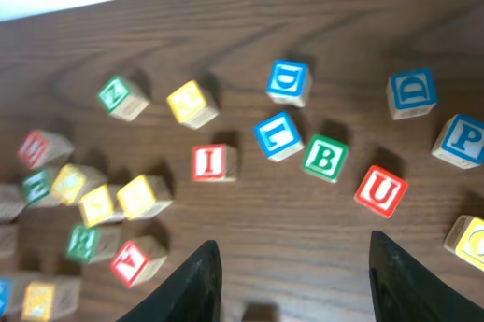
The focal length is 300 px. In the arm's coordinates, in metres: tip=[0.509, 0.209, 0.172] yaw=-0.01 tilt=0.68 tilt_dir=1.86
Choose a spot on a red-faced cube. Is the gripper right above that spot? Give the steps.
Red-faced cube: pixel (381, 189)
Going straight down, the gripper lands at: (332, 235)
Error right in the picture ≈ 0.041 m
Error up in the picture ≈ 0.036 m
Picture right, in the arm's axes = (cos(yaw), sin(yaw)) = (cos(-0.01), sin(-0.01)) = (1.000, -0.010)
Picture up, in the arm's axes = (-sin(yaw), cos(yaw)) = (0.010, 1.000)
Move = error right * picture right + error up * picture up = 0.041 * (1.000, -0.010) + 0.036 * (0.010, 1.000) = (0.041, 0.036) m
New position = tip + move = (0.509, 0.209) + (0.041, 0.036) = (0.550, 0.245) m
Length of the move = sqrt(0.041^2 + 0.036^2) = 0.055 m
Lined up (within 0.02 m)? 0.055 >= 0.02, so no
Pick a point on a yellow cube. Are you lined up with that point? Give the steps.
Yellow cube: pixel (477, 242)
Going straight down, the gripper lands at: (332, 235)
Error right in the picture ≈ 0.103 m
Error up in the picture ≈ -0.001 m
Picture right, in the arm's axes = (cos(yaw), sin(yaw)) = (cos(-0.01), sin(-0.01)) = (1.000, -0.010)
Picture up, in the arm's axes = (-sin(yaw), cos(yaw)) = (0.010, 1.000)
Move = error right * picture right + error up * picture up = 0.103 * (1.000, -0.010) + (-0.001) * (0.010, 1.000) = (0.103, -0.002) m
New position = tip + move = (0.509, 0.209) + (0.103, -0.002) = (0.612, 0.207) m
Length of the move = sqrt(0.103^2 + (-0.002)^2) = 0.103 m
Lined up (within 0.02 m)? 0.103 >= 0.02, so no
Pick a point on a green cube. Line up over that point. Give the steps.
Green cube: pixel (325, 157)
Going straight down, the gripper lands at: (332, 235)
Error right in the picture ≈ -0.002 m
Error up in the picture ≈ 0.062 m
Picture right, in the arm's axes = (cos(yaw), sin(yaw)) = (cos(-0.01), sin(-0.01)) = (1.000, -0.010)
Picture up, in the arm's axes = (-sin(yaw), cos(yaw)) = (0.010, 1.000)
Move = error right * picture right + error up * picture up = -0.002 * (1.000, -0.010) + 0.062 * (0.010, 1.000) = (-0.001, 0.062) m
New position = tip + move = (0.509, 0.209) + (-0.001, 0.062) = (0.508, 0.271) m
Length of the move = sqrt((-0.001)^2 + 0.062^2) = 0.062 m
Lined up already (within 0.02 m)? 0.062 >= 0.02, so no
